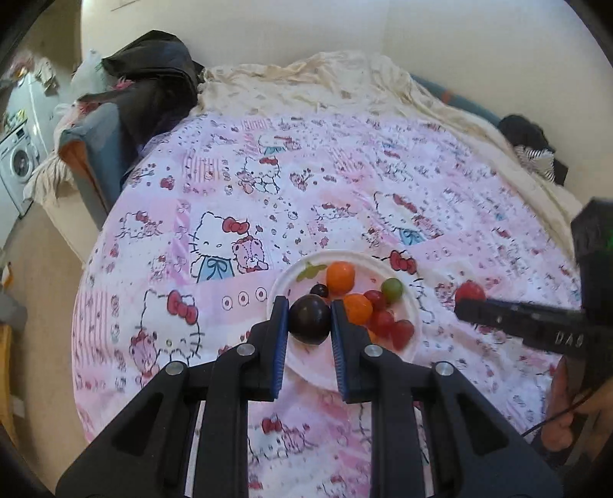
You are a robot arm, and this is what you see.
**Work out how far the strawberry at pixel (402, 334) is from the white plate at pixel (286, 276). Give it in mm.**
About 164 mm, straight-line.

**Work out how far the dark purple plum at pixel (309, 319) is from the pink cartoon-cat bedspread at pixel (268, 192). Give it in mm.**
About 352 mm, straight-line.

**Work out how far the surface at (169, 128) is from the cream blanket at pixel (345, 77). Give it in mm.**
About 974 mm, straight-line.

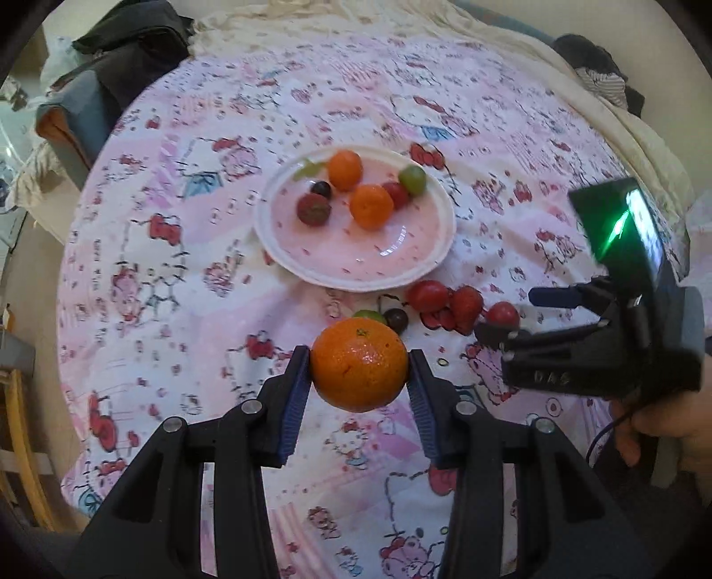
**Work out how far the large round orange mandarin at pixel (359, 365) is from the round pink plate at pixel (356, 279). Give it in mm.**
About 137 mm, straight-line.

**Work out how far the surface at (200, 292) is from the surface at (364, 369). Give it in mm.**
About 193 mm, straight-line.

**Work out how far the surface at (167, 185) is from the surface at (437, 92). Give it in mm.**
About 473 mm, straight-line.

